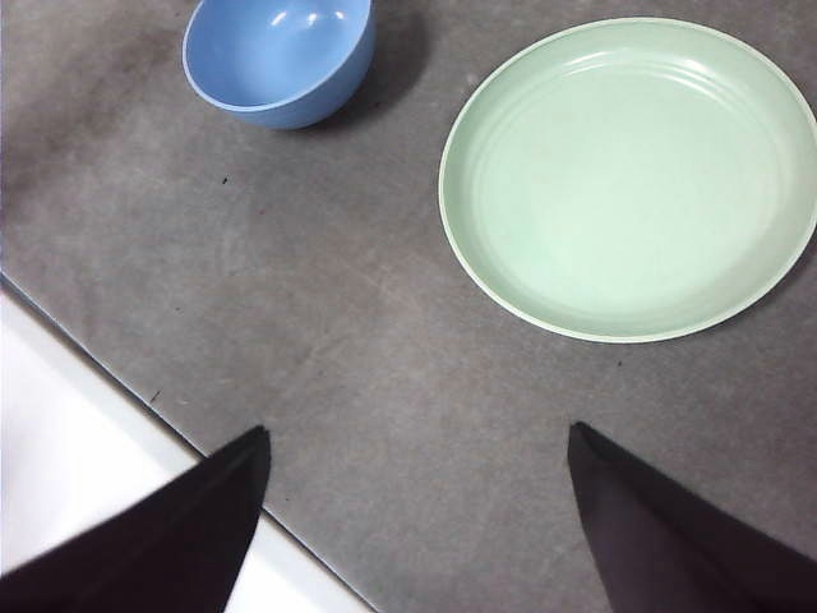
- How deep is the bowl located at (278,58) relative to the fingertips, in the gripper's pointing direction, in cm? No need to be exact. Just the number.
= 37
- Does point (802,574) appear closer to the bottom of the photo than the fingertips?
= yes
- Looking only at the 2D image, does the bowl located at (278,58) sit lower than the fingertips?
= no
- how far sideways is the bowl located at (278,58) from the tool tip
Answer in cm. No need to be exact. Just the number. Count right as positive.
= -10
